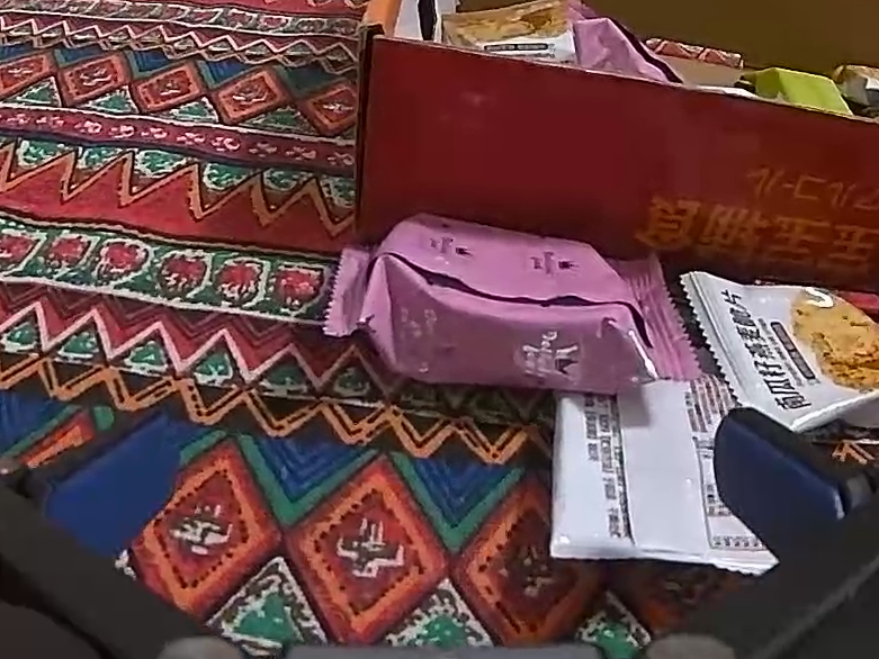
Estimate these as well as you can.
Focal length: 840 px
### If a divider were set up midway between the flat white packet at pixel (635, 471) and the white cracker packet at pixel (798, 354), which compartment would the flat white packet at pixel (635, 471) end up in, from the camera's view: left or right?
left

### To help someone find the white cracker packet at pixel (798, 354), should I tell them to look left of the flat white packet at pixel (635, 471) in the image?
no

